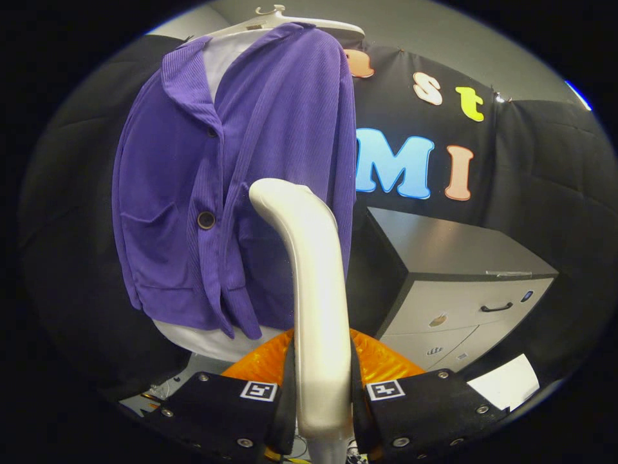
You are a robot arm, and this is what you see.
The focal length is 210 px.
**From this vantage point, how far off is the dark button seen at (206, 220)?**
Close to 21.5 centimetres.

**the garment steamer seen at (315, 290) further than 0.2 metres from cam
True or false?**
false

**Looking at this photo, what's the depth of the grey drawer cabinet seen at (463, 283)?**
Estimated at 24.9 centimetres.

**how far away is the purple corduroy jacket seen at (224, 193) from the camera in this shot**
21.1 centimetres from the camera.

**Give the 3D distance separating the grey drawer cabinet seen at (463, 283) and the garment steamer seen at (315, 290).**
I'd say 27.4 centimetres.

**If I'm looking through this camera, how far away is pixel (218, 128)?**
Depth: 18.4 centimetres.

